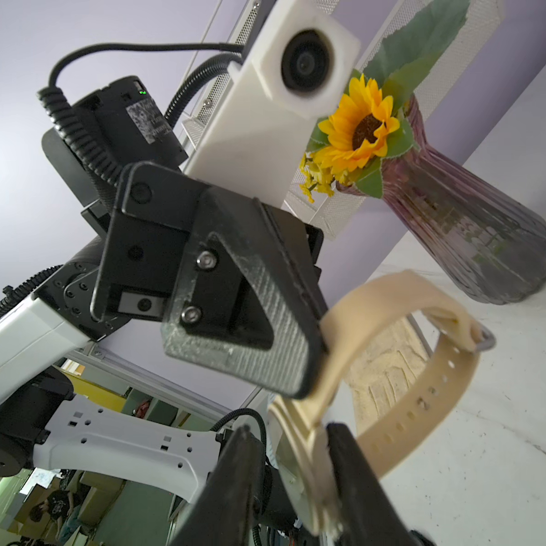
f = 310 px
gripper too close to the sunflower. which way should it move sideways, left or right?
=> left
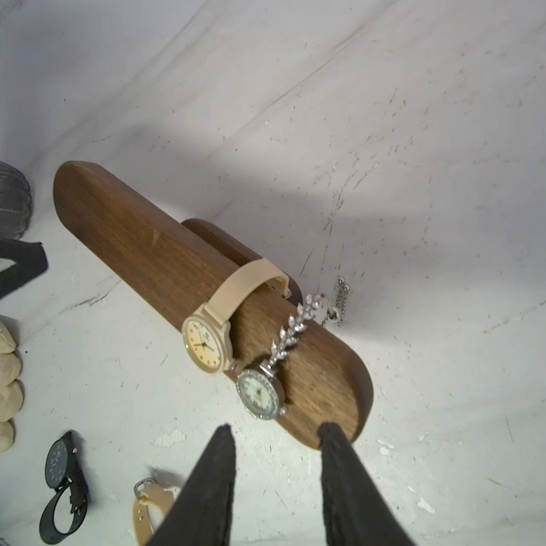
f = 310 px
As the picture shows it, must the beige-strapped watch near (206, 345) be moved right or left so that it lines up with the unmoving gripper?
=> right
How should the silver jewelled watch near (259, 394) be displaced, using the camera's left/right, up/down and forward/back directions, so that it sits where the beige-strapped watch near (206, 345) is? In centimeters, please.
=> left by 2.8cm / up by 2.1cm / forward by 0.9cm
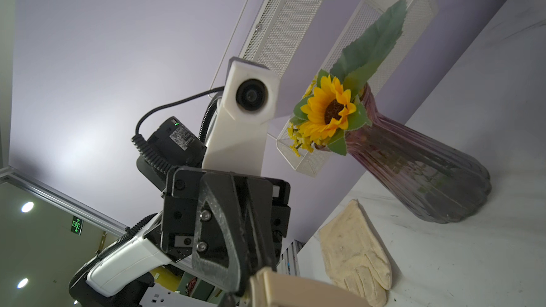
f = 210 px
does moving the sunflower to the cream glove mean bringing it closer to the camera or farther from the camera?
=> farther
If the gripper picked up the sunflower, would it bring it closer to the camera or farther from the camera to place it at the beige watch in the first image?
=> closer
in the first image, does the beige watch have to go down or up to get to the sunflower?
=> up
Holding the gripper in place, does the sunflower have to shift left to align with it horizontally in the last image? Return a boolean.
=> true
